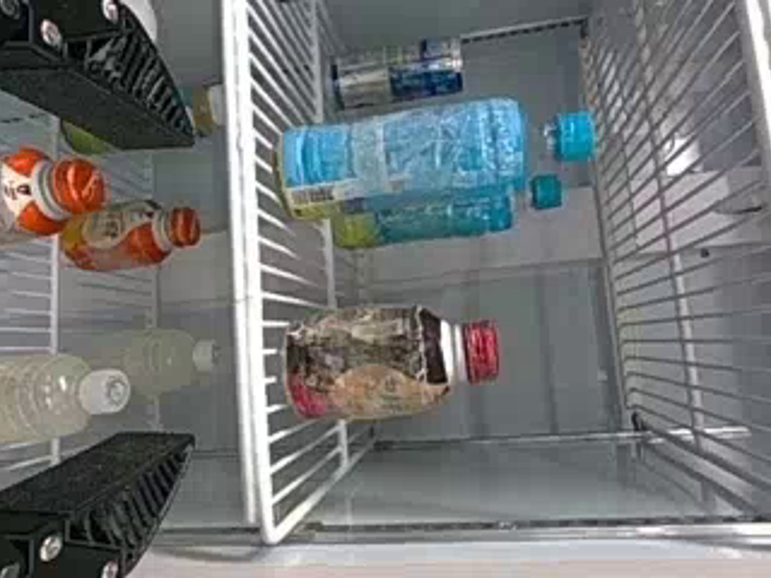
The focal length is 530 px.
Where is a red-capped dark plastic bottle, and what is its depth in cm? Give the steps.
Pixel: (367, 362)
Edges: (285, 363), (497, 363)
Size in the image = 497 - 285 = 212 px
Real size ≈ 12.6 cm
Depth = focal length · real size / size in the image = 530 · 12.6 / 212 = 31.5 cm
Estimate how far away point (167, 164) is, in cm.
66.8
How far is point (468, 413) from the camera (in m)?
0.61
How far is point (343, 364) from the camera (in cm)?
30.8
